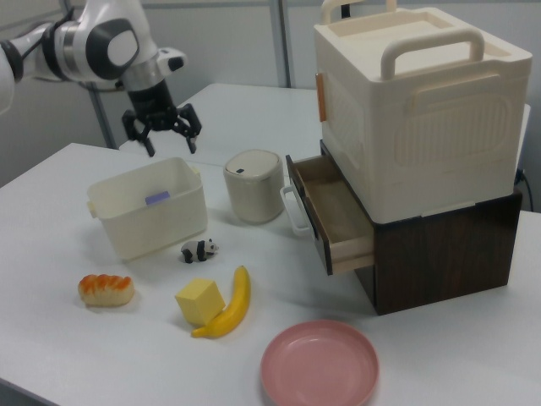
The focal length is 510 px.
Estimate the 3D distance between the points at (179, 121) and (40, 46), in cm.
29.0
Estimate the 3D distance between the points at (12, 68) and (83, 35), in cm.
11.9
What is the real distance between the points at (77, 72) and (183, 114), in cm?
22.3
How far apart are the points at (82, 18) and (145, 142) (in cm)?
29.6
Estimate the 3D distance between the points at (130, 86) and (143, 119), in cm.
9.5
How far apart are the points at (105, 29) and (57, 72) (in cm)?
11.2
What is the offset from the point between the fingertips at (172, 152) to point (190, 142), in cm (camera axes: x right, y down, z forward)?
4.2, -1.7, -3.2
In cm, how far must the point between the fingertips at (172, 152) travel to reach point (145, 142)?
5.8
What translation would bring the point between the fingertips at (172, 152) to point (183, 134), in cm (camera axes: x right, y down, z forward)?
3.1, -3.0, -5.0
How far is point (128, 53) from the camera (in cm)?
83.7
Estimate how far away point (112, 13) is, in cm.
82.3
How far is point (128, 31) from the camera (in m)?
0.83
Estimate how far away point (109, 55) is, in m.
0.81
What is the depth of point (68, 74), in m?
0.83
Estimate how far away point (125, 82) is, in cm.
92.2
